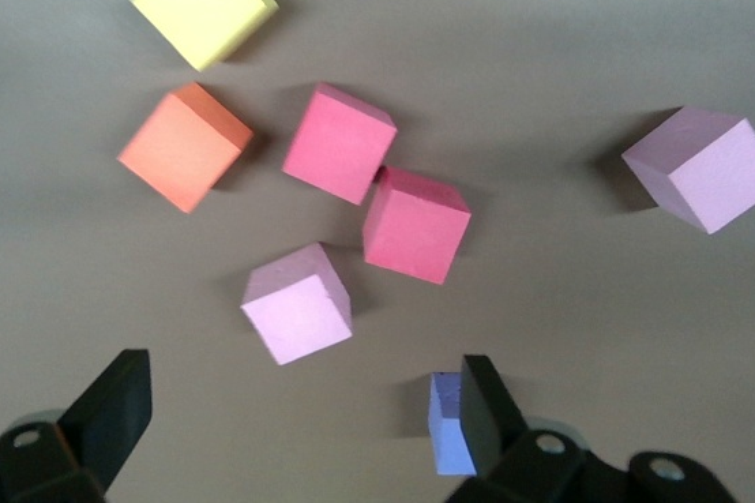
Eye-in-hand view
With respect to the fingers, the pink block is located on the left.
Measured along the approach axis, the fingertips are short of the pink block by 22.7 cm.
